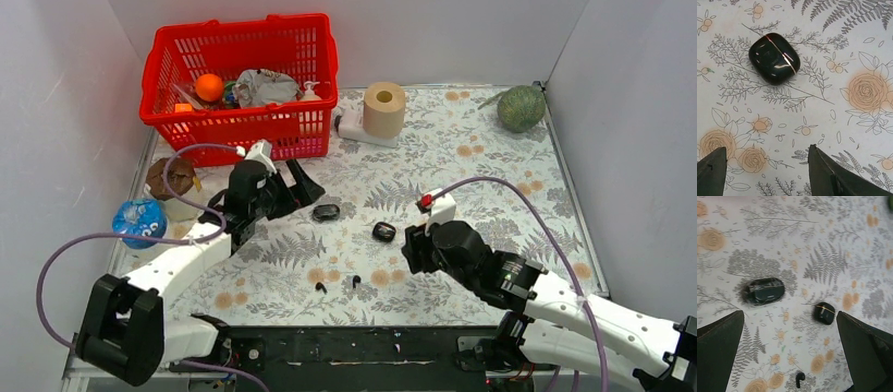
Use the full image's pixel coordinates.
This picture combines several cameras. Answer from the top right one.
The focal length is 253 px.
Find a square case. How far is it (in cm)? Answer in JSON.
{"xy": [774, 58], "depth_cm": 25.6}
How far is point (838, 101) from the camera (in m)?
0.27
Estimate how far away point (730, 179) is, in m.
0.27
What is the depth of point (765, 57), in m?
0.26
